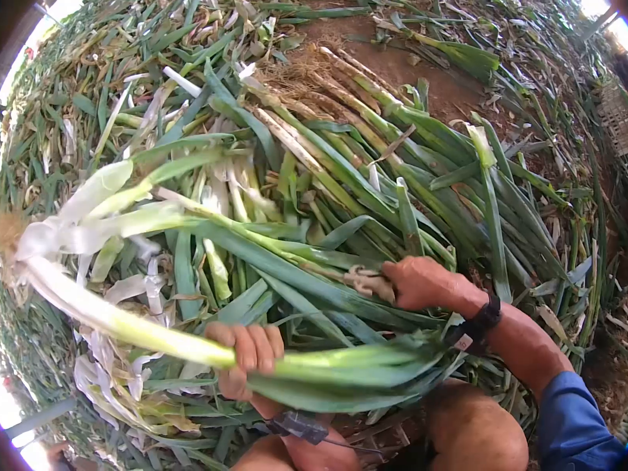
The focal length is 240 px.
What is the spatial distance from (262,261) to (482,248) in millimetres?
531

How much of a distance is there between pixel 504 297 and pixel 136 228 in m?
0.75

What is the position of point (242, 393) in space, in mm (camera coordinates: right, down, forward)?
(-79, 171, 214)

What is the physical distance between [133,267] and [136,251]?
3.9 centimetres

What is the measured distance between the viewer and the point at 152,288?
1.355 feet

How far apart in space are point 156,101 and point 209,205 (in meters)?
0.41

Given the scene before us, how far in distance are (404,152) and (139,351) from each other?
760 mm

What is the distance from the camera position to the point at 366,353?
296 mm

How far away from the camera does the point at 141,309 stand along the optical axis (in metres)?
0.41

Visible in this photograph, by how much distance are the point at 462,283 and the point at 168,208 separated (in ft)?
1.53

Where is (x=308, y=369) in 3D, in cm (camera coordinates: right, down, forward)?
(-0.7, 14.3, 22.9)

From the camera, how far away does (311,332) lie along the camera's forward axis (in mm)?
549

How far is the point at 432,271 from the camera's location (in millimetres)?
324

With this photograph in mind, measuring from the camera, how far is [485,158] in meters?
0.46

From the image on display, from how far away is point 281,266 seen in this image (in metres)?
0.49

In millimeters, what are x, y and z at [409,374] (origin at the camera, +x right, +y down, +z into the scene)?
(124, 183, 263)

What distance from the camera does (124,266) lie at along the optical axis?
1.304 feet

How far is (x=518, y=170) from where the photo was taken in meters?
0.53
